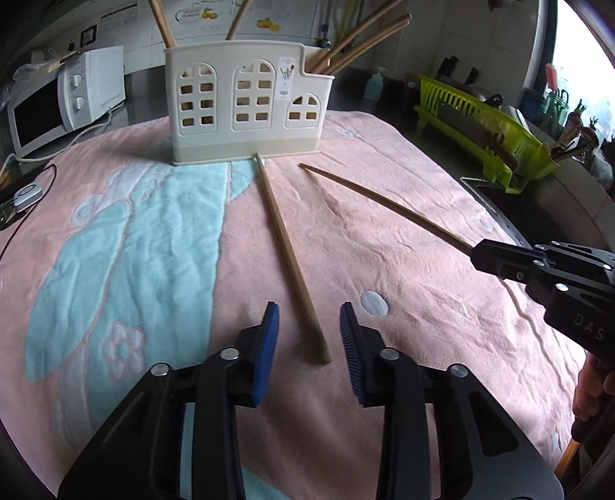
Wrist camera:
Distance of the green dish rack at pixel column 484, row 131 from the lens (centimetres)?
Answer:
42.2cm
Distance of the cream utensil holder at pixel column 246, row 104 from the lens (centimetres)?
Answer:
21.5cm
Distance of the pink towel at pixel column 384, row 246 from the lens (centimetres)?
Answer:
19.5cm
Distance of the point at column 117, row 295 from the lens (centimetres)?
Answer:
12.3cm
